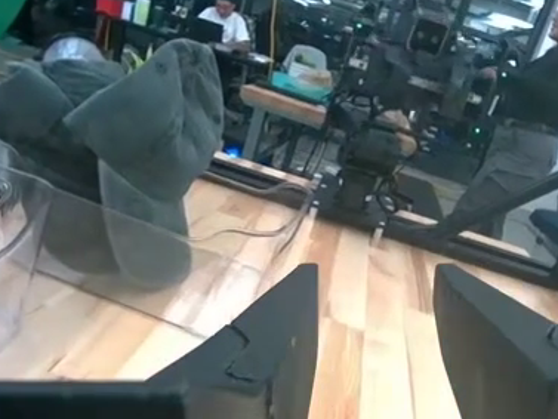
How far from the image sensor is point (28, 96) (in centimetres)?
38.0

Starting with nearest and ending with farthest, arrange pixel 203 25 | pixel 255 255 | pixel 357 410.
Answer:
pixel 357 410
pixel 255 255
pixel 203 25

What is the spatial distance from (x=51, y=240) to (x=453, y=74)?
1.513ft

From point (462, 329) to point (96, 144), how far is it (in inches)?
13.26

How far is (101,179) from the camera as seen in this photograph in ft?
1.27

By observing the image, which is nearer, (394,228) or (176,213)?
(176,213)

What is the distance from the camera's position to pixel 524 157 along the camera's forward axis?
2253mm

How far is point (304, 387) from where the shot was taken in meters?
0.09

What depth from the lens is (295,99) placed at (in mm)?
2203

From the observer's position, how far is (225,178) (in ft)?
2.62

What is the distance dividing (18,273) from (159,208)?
13.0 centimetres

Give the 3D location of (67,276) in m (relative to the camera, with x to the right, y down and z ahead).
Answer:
(-0.183, 0.058, 0.443)

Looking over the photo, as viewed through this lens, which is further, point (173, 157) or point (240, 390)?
point (173, 157)

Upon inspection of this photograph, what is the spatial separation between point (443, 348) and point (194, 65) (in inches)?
16.03

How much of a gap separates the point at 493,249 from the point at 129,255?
0.61 meters

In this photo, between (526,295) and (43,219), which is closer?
(43,219)

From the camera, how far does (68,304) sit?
1.357 feet

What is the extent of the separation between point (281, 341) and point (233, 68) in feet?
15.20

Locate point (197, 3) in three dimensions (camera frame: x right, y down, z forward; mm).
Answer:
(-719, -1850, 4384)

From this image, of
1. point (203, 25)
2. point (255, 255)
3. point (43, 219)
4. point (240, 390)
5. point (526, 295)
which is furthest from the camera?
point (203, 25)

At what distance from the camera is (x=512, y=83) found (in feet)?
7.17

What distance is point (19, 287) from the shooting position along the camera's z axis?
419mm

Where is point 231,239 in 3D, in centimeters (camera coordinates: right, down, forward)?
(-5.7, 3.7, 61.3)
